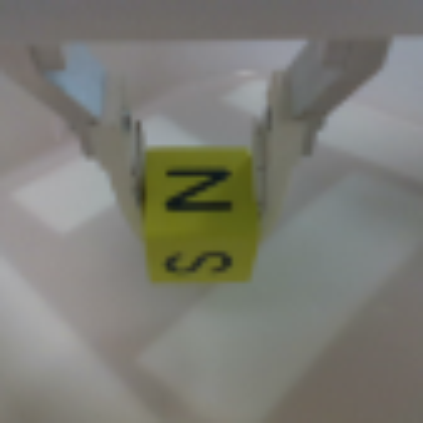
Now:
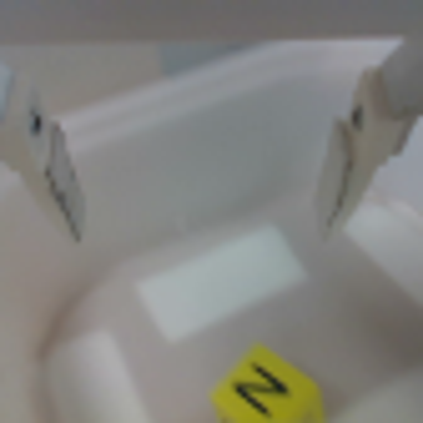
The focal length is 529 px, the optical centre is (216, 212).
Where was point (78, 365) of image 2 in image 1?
out of view
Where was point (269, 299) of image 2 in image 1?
hidden
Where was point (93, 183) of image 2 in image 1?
out of view
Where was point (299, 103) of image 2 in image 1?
out of view
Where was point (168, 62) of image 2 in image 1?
out of view
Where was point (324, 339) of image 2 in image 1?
hidden
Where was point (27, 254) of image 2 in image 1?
out of view
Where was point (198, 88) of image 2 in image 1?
out of view
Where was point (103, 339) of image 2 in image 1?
out of view
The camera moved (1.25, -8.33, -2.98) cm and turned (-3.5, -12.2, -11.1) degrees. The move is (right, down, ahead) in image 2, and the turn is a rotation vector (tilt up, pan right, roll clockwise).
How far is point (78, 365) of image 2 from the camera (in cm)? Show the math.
Match in image 1: out of view, so can't triangulate
Estimated depth: about 28.5 cm
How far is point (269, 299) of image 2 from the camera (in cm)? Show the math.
Match in image 1: hidden, so can't triangulate
Estimated depth: about 30.1 cm
